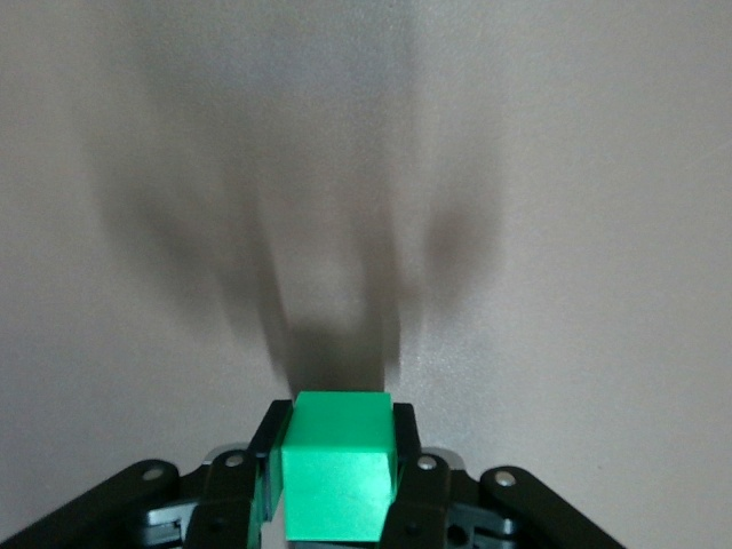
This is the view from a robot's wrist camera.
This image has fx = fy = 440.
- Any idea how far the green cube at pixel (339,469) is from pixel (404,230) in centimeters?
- 8.4cm
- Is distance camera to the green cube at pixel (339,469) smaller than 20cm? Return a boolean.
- true
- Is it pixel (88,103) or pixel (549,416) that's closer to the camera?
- pixel (88,103)
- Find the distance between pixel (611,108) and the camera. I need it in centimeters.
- 14.7cm
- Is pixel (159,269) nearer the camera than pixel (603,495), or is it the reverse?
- pixel (159,269)
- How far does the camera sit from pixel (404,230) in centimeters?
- 16.3cm
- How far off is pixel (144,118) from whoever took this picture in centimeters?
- 15.0cm
